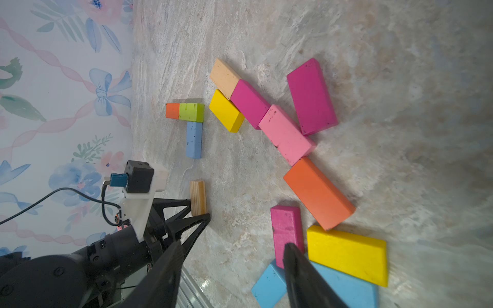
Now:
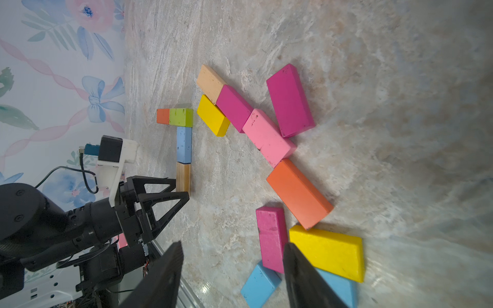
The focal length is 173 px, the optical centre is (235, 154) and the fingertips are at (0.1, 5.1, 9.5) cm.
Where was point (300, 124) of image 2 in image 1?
[322, 122]
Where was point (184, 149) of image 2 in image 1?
[194, 144]
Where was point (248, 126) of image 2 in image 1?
[264, 122]
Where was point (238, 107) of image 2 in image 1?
[254, 102]
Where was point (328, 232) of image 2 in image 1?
[349, 234]
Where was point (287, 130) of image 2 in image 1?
[308, 127]
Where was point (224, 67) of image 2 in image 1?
[239, 61]
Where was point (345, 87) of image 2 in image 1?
[373, 83]
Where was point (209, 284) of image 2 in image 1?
[216, 281]
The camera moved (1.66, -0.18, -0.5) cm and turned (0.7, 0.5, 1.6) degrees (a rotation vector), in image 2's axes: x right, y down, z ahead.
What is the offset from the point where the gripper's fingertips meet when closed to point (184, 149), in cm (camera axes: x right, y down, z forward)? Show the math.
Match in image 1: (194, 144)
Lens distortion: small
With the camera's turn undone = (194, 144) rotated by (-0.7, -0.5, -1.6) degrees = (192, 147)
Shift in x = 192 - 184 = 8 px, too small to triangulate
Depth ~ 30.8 cm
Right of the camera = (x - centre x) * depth / focal length = (184 - 235) * 30.8 / 173 = -9.1 cm
Down from the camera = (y - centre y) * depth / focal length = (149 - 154) * 30.8 / 173 = -0.9 cm
Offset = (right, down, depth) - fingertips = (-9.1, -0.9, 30.8) - (0.1, 5.1, 9.5) = (-9.2, -6.0, 21.3) cm
Would closing now pinch that exact spot? no
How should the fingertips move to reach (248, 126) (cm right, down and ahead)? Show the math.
Match in image 1: (264, 122)
Lens distortion: small
With the camera's turn undone = (264, 122) rotated by (-0.7, -0.5, -1.6) degrees = (262, 123)
Shift in x = 262 - 248 = 14 px
Pixels from centre = 262 - 235 = 27 px
Depth = (focal length * move right - pixels from centre * move ahead) / shift = (173 * 1.66 - 27 * (-0.5)) / 14 = (287.18 - (-13.5)) / 14 = 300.68 / 14 = 21.5 cm
Right of the camera ~ 1.5 cm
Down from the camera ~ -3.2 cm
Offset = (right, down, depth) - fingertips = (1.5, -3.2, 21.5) - (0.1, 5.1, 9.5) = (1.4, -8.3, 12.0) cm
Would closing now pinch that exact spot? no
